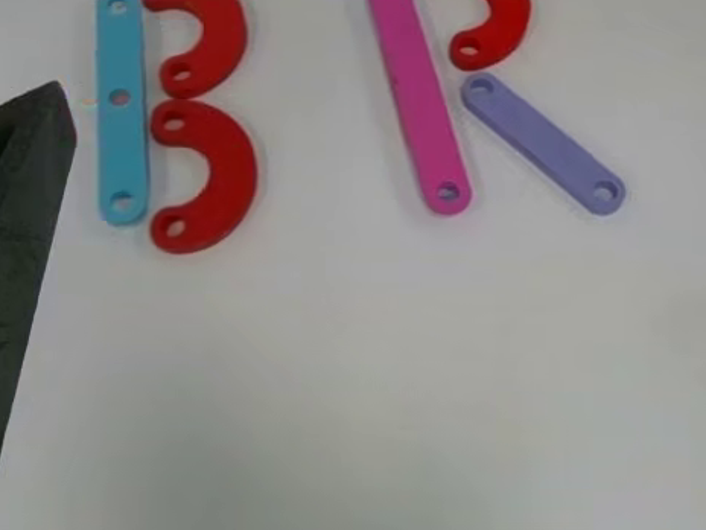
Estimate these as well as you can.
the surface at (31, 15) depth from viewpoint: 45.3 centimeters.
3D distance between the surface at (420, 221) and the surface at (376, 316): 4.5 centimeters.
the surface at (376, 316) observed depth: 39.1 centimeters.
